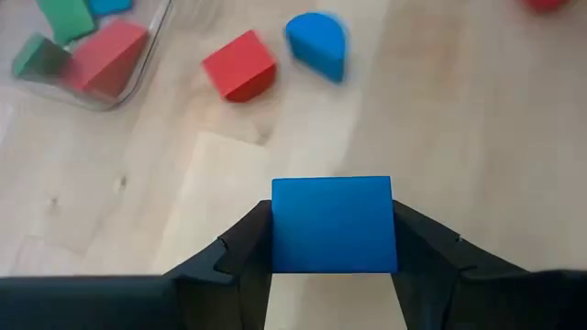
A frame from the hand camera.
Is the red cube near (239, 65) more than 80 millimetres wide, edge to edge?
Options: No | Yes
No
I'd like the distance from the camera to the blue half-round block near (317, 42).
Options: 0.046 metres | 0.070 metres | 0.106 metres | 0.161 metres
0.161 metres
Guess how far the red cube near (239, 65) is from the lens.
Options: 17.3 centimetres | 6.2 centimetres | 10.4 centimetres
17.3 centimetres
